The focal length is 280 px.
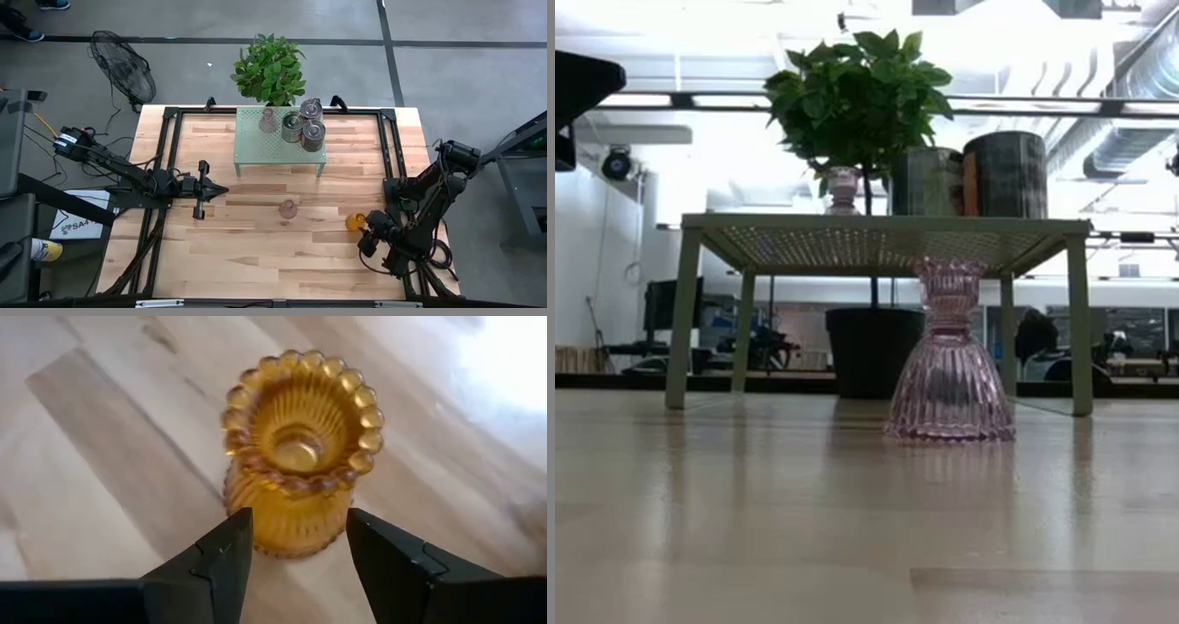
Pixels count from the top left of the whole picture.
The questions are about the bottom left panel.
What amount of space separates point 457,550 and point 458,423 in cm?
7.5

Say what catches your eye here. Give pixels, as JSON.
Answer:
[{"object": "amber holder", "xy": [298, 452]}]

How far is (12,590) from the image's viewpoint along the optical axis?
1.35 inches

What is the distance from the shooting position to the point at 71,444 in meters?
0.162

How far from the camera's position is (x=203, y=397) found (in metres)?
0.171

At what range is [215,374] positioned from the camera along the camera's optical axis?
17.5 centimetres

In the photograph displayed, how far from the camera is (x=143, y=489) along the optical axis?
0.156 metres

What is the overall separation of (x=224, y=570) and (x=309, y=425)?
5.7cm

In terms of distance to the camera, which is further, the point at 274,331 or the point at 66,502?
the point at 274,331

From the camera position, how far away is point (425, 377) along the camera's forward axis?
175 millimetres

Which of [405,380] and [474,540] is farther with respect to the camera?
[405,380]

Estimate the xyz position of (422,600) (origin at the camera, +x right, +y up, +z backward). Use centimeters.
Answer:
(3.2, -2.9, -6.2)

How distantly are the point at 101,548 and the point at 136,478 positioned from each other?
0.137 feet

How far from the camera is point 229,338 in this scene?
18.2 cm

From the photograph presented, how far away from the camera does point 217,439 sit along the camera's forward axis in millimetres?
164

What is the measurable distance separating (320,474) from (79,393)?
0.550ft

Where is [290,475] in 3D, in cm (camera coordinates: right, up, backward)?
(0.4, -0.1, -8.6)

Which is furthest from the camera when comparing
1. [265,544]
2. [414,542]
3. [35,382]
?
[35,382]
